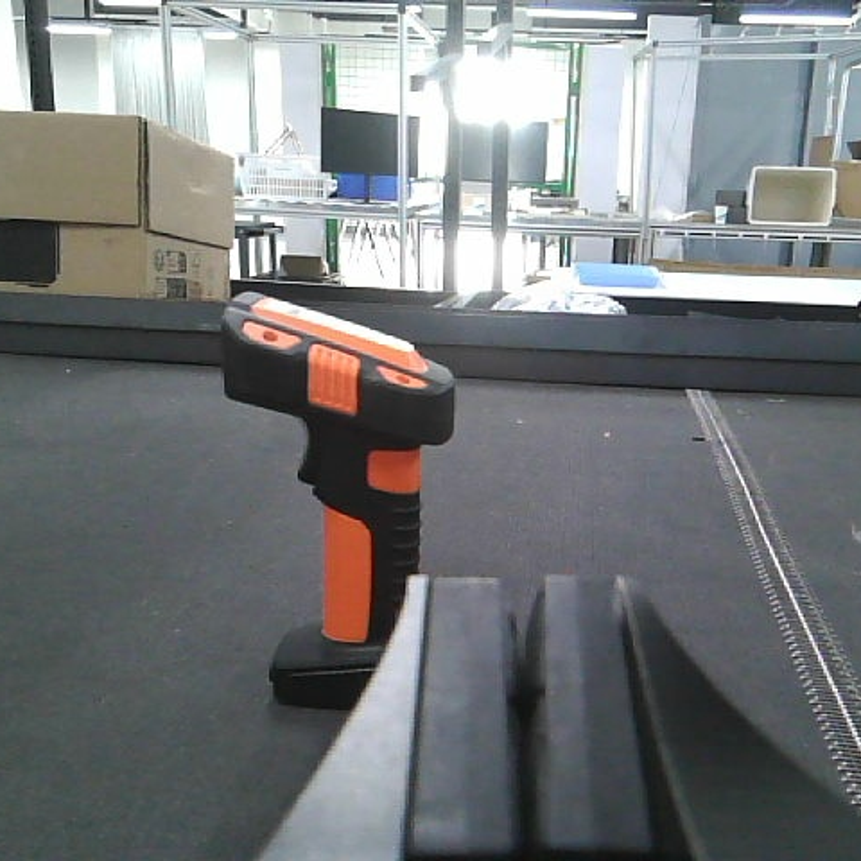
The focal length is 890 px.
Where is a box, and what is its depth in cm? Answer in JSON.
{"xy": [74, 169], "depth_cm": 107.6}
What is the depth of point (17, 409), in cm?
87.9
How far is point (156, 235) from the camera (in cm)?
112.5
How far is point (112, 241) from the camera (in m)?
1.094
